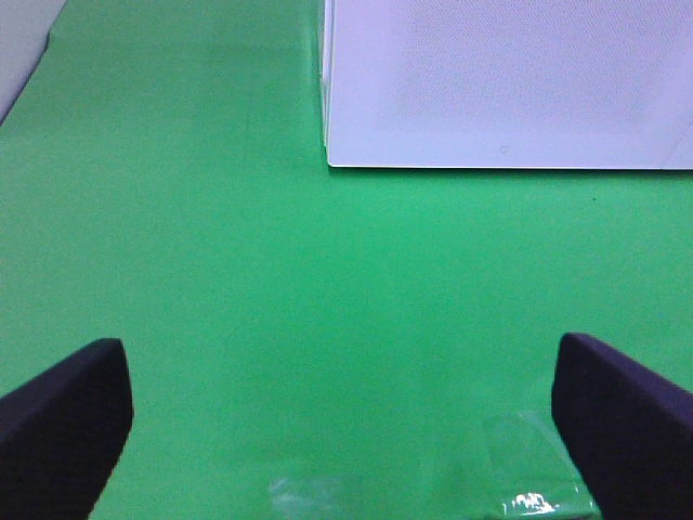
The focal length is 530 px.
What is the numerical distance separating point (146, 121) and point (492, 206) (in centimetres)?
38.8

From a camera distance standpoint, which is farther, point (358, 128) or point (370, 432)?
point (358, 128)

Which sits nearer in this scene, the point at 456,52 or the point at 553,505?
the point at 553,505

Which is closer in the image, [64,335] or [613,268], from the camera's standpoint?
[64,335]

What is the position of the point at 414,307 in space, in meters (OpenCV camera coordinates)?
(0.058, 0.059, 0.445)

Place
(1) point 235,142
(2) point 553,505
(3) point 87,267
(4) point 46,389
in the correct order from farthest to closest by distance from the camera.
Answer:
1. (1) point 235,142
2. (3) point 87,267
3. (2) point 553,505
4. (4) point 46,389

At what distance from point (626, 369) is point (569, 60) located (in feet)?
1.413

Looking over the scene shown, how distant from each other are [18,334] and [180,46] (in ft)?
1.466

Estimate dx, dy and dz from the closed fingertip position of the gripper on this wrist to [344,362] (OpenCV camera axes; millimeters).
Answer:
(0, 64, 287)

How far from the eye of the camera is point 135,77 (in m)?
0.662

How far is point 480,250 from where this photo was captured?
49.0cm

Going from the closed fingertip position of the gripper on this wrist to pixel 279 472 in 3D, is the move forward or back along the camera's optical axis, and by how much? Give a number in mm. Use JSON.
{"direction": "forward", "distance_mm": 231}

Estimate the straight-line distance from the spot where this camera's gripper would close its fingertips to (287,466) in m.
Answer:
0.265

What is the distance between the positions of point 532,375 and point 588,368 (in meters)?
0.324

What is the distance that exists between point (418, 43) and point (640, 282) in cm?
28.2

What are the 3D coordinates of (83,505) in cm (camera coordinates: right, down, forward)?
(-4.9, 5.1, 10.2)

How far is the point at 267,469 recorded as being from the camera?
1.155 ft

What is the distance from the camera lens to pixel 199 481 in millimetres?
346

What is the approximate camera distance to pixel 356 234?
0.498 m

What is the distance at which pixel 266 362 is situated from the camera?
0.405m

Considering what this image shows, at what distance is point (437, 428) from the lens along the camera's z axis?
376 mm

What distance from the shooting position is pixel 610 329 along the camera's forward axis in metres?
0.437

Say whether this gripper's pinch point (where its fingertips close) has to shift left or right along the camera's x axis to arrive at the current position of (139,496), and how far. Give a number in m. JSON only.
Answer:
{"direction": "left", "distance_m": 0.129}

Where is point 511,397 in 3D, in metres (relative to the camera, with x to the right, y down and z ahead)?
(0.123, 0.118, 0.395)

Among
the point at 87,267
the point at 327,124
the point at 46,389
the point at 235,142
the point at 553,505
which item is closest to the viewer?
the point at 46,389

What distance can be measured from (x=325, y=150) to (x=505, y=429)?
332 mm

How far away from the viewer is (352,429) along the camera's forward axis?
37.3cm
